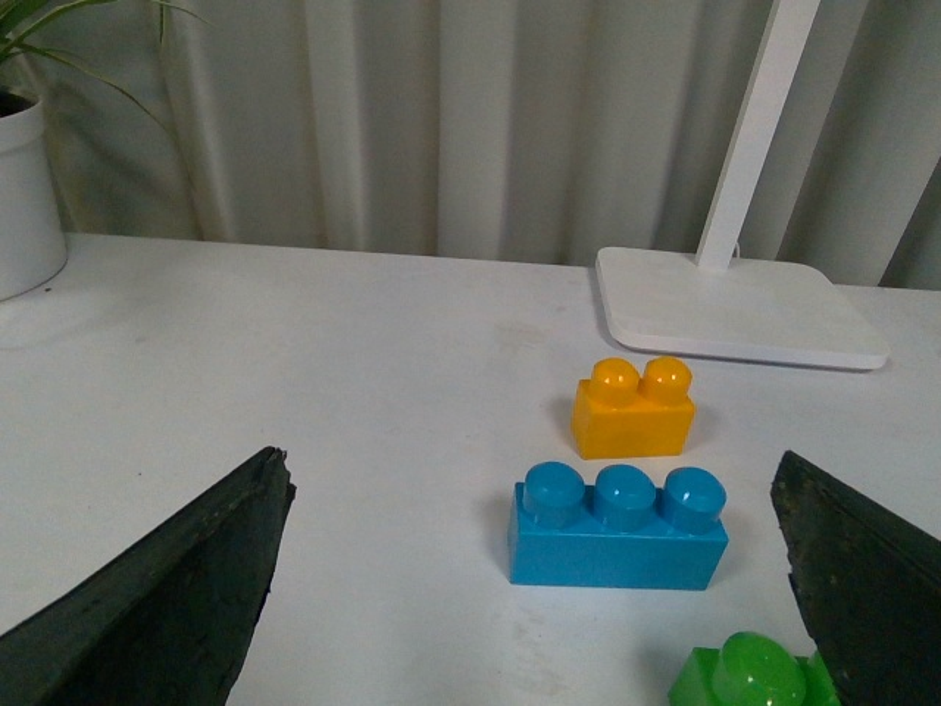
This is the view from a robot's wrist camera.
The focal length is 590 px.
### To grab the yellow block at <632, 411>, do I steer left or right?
Right

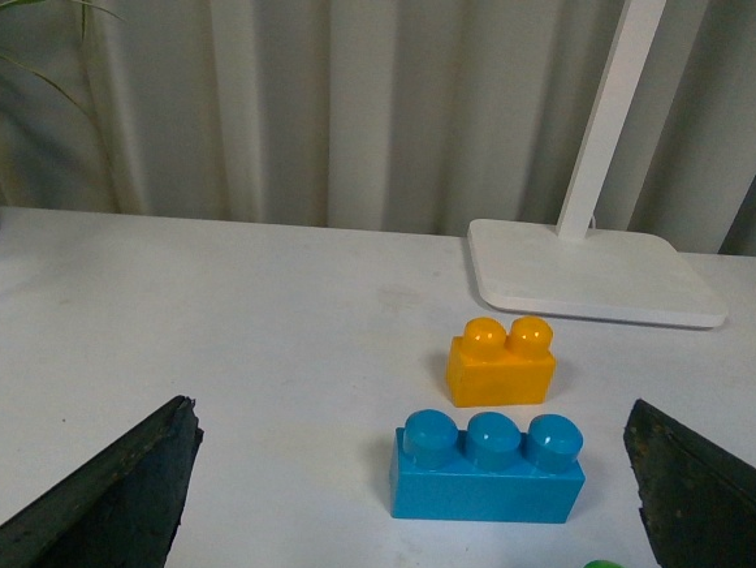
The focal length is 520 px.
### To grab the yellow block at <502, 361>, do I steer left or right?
Right

